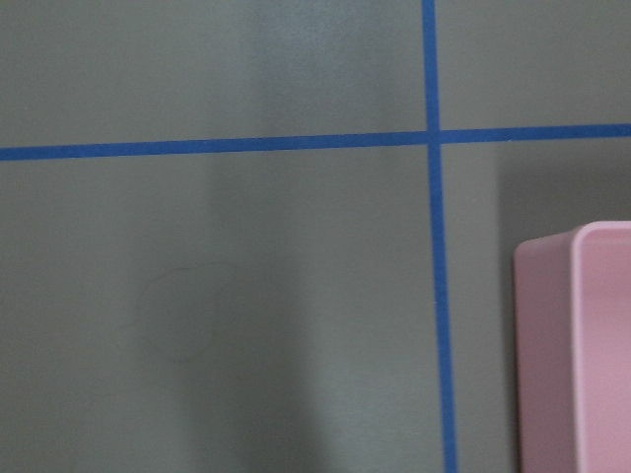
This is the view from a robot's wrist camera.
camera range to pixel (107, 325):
34.9cm
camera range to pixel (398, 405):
34.1cm
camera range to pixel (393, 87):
34.7cm
